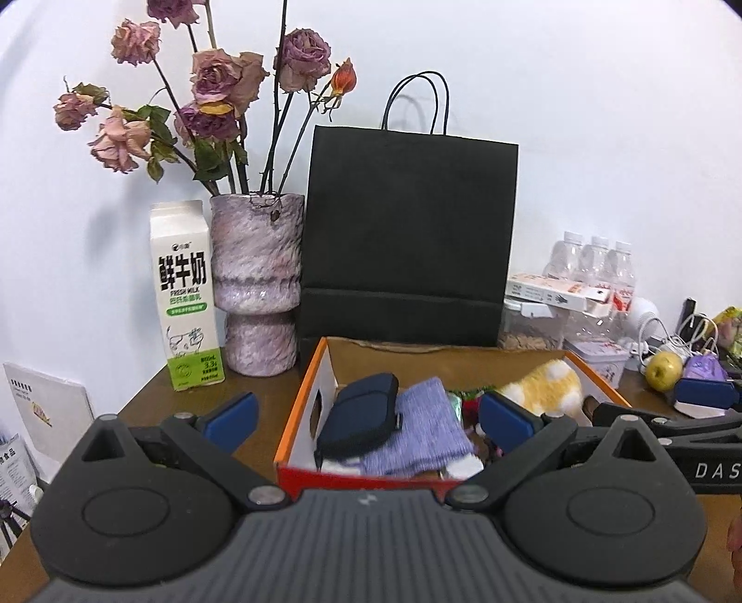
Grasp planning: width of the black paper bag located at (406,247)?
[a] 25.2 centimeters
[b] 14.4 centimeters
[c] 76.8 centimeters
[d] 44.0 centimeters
[a] 25.2 centimeters
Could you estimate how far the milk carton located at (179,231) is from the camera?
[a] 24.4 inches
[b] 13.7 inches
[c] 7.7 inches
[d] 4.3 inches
[b] 13.7 inches
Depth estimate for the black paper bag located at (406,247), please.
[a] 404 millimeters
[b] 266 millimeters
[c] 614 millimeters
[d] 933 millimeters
[a] 404 millimeters
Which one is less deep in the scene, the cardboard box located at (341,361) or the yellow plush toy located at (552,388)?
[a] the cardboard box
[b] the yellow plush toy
[b] the yellow plush toy
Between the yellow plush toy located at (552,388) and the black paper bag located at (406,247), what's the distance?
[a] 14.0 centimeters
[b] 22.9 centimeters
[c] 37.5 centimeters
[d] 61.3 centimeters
[b] 22.9 centimeters
